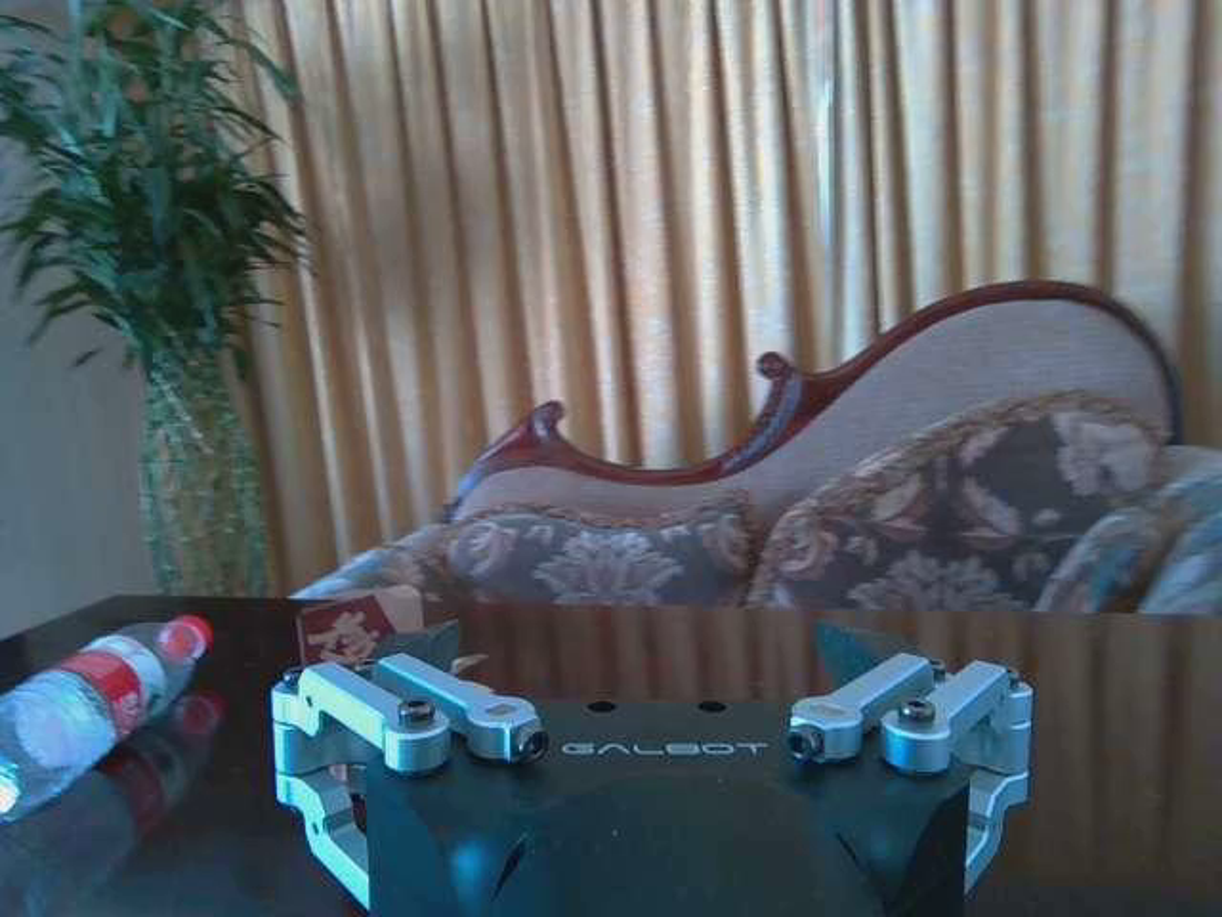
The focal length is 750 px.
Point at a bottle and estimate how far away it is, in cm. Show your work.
Pixel: (86, 713)
Edges: (61, 662), (117, 743)
Apparent size = √((117 − 61)² + (743 − 662)²) = 98 px
Physical size ≈ 6.1 cm
Distance = focal length × physical size ÷ apparent size = 750 × 6.1 ÷ 98 = 46.7 cm
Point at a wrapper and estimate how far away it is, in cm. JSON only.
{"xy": [367, 623], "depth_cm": 43.4}
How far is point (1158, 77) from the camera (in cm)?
188.6
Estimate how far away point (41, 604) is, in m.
2.428
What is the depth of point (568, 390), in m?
2.423
